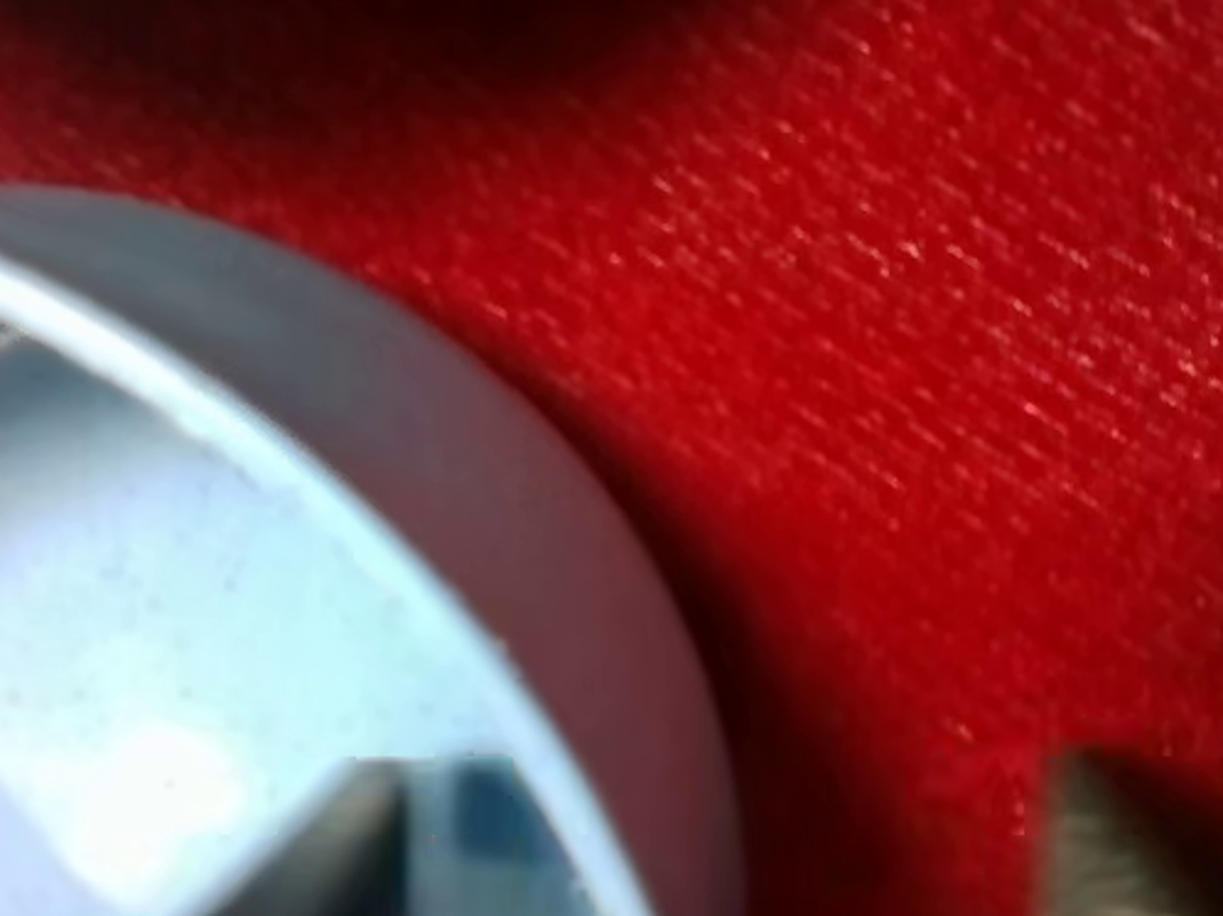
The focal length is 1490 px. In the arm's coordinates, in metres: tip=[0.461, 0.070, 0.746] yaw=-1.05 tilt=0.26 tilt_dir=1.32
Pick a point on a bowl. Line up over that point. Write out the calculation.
Bowl: pixel (182, 632)
Spot straight below the gripper: (720, 808)
Error right in the picture: about -0.047 m
Error up in the picture: about 0.013 m
Picture right, in the arm's axes = (cos(yaw), sin(yaw)) = (cos(-1.05), sin(-1.05)) = (0.498, -0.867)
Picture up, in the arm's axes = (-sin(yaw), cos(yaw)) = (0.867, 0.498)
Move = error right * picture right + error up * picture up = -0.047 * (0.498, -0.867) + 0.013 * (0.867, 0.498) = (-0.012, 0.047) m
Target = tip + move = (0.461, 0.070) + (-0.012, 0.047) = (0.449, 0.117) m
Distance to move = sqrt((-0.012)^2 + 0.047^2) = 0.049 m
Lined up before the move (within 0.02 m)? 0.049 >= 0.02, so no
